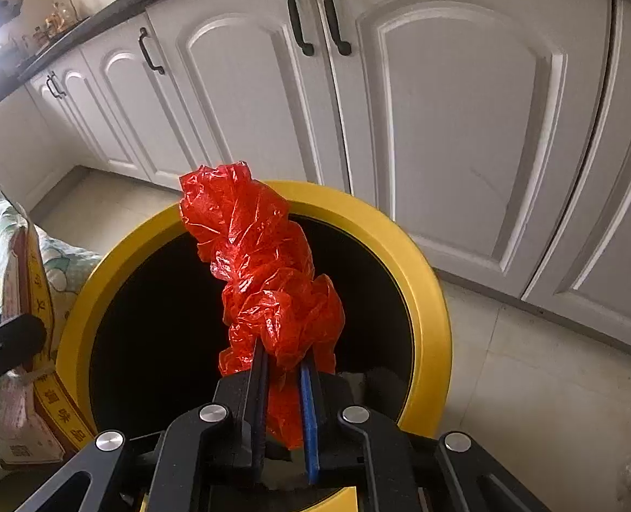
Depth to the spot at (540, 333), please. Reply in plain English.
Looks like 62.0 cm.
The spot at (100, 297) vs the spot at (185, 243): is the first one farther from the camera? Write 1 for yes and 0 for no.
0
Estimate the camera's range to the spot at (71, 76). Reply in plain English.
Looks like 79.4 cm.
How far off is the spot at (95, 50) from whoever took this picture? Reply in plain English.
Estimated at 63.8 cm.
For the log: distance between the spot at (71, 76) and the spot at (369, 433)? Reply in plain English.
Roughly 129.4 cm.
